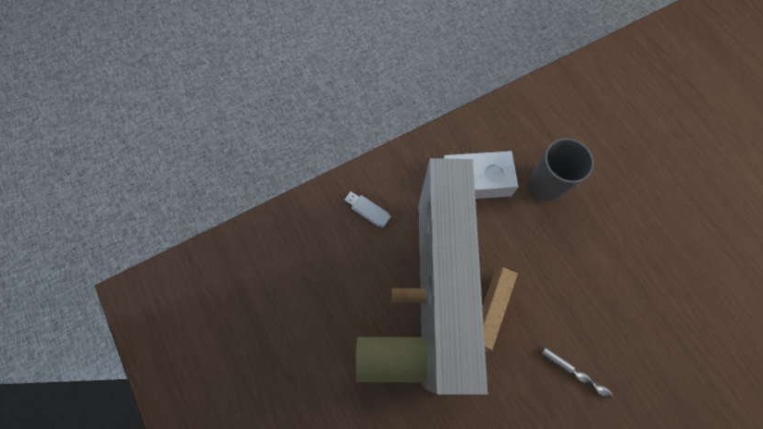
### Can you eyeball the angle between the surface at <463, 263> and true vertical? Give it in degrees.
90

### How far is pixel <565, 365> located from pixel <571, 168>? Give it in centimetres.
20.5

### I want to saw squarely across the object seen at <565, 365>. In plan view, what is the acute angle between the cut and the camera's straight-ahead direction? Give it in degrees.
35

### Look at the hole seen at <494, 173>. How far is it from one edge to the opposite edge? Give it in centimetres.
2.1

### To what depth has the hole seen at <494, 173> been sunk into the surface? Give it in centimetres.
0.4

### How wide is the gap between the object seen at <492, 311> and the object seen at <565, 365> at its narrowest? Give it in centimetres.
5.3

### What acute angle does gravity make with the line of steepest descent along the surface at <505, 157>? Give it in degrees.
90

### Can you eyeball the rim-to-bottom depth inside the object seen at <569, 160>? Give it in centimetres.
6.2

